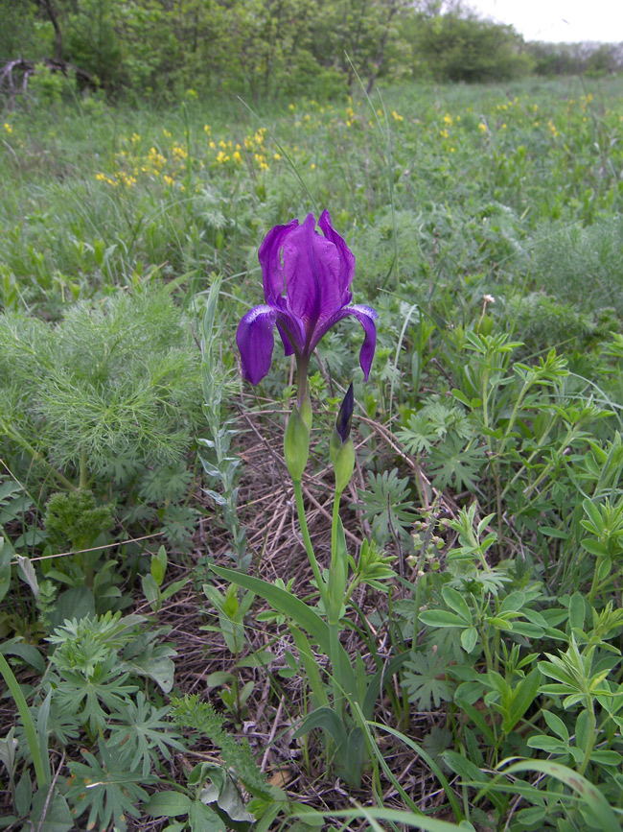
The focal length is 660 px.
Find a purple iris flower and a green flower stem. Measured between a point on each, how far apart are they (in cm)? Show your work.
Purple iris flower: pixel (301, 297), depth ≈ 32.0 cm
Green flower stem: pixel (329, 621), depth ≈ 32.8 cm
Difference in the image plane ≈ 15.9 cm
Depth difference = 32.8 - 32.0 = 0.8 cm
Distance = √(difference in the image plane² + depth difference²) = √(15.9² + 0.8²) = 15.9 cm
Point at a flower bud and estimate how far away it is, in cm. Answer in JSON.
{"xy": [343, 442], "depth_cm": 33.1}
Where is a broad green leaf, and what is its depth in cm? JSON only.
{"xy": [299, 618], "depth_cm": 33.2}
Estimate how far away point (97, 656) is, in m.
0.35
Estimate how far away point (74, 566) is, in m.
0.44
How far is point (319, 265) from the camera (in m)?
0.31
